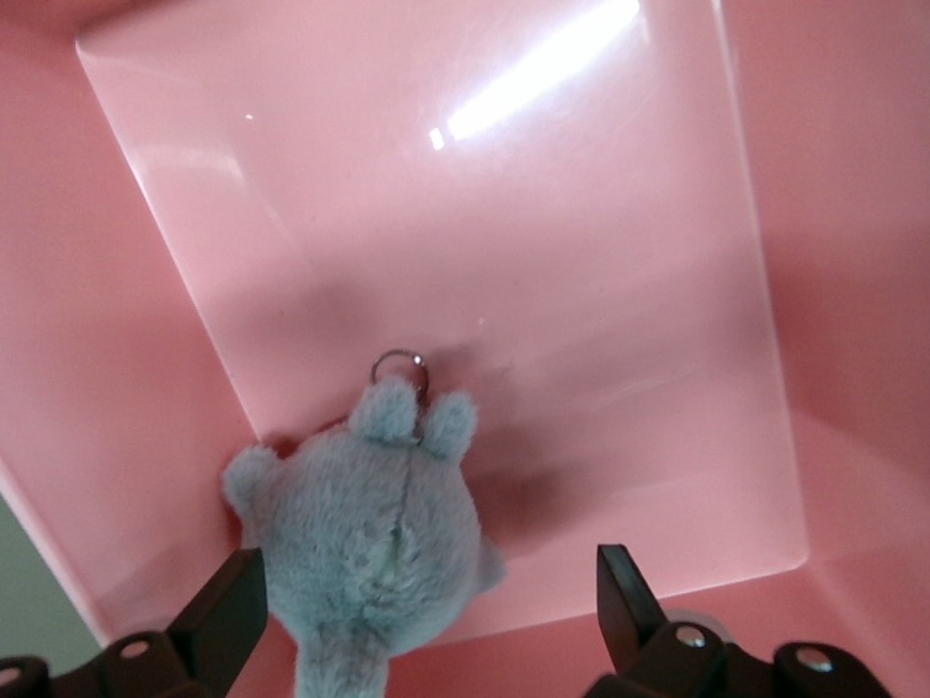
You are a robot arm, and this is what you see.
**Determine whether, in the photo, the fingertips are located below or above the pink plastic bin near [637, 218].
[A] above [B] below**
B

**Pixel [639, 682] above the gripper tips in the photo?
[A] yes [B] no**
B

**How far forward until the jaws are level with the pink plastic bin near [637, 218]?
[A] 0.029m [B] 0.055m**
B

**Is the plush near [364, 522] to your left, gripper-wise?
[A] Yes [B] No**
A

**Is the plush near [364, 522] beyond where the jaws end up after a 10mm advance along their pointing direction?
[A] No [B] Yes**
B

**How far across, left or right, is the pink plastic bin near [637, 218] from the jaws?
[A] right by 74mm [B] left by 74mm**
A

